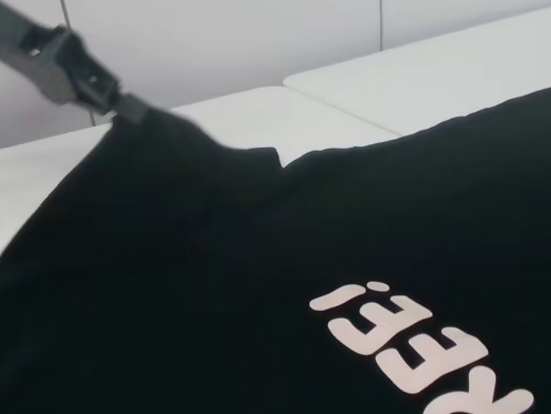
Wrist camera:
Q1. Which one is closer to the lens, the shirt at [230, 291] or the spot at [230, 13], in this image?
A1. shirt

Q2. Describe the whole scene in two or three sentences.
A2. A large piece of black fabric with pale printed lettering fills most of the view, lying over white surfaces. A grey gripper at the upper left is at the fabric's edge. The background is plain and light grey, with thin dark vertical lines.

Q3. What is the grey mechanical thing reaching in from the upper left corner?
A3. It is a robot gripper or arm.

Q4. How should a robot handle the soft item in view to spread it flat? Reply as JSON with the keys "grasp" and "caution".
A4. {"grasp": "pinch the fabric near its edges and pull gently outward", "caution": "avoid yanking, which could stretch the cloth or bunch it into folds"}

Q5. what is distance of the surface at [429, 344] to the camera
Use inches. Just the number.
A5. 13.6

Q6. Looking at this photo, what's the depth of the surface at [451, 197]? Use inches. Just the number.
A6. 19.2

